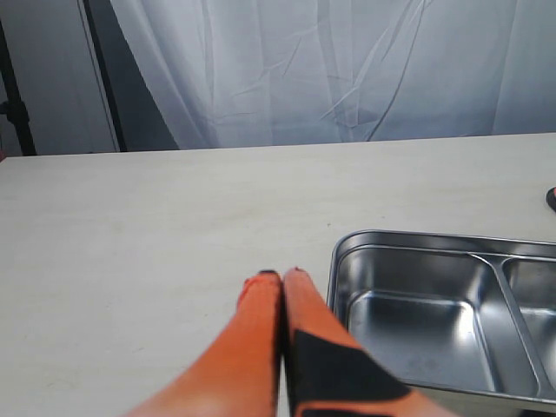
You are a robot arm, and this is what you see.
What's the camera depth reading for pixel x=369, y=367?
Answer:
7.2cm.
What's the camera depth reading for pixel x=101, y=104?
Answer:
102.6cm.
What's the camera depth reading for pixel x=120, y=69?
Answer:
99.0cm.
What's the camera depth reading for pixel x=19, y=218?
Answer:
53.9cm.
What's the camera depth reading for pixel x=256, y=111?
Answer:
76.0cm.
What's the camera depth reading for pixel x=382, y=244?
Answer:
37.5cm.
